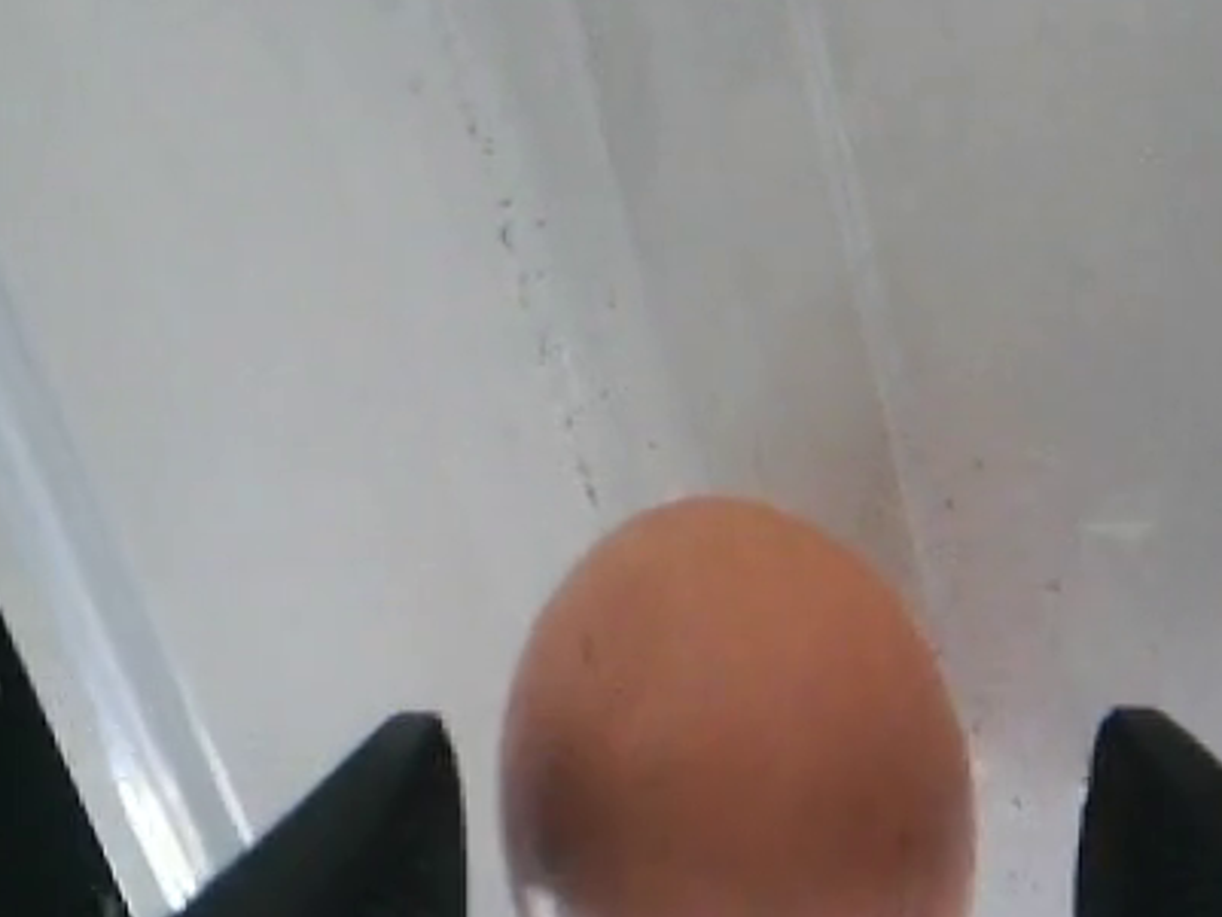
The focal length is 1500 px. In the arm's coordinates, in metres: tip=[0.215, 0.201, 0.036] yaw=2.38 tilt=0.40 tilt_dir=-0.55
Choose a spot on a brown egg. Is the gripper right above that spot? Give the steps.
Brown egg: at (745, 842)
Going straight down, the gripper lands at: (762, 822)
Gap right in the picture ≈ 0.001 m
Gap up in the picture ≈ 0.002 m
Picture right, in the arm's axes = (cos(yaw), sin(yaw)) = (cos(2.38), sin(2.38)) = (-0.724, 0.690)
Picture up, in the arm's axes = (-sin(yaw), cos(yaw)) = (-0.690, -0.724)
Move = gap right × picture right + gap up × picture up = 0.001 × (-0.724, 0.690) + 0.002 × (-0.690, -0.724) = (-0.002, -0.001) m
Target = tip + move = (0.215, 0.201) + (-0.002, -0.001) = (0.213, 0.200) m
Length of the move = √((-0.002)² + (-0.001)²) = 0.002 m
Lined up (within 0.02 m)? 0.002 < 0.02, so yes
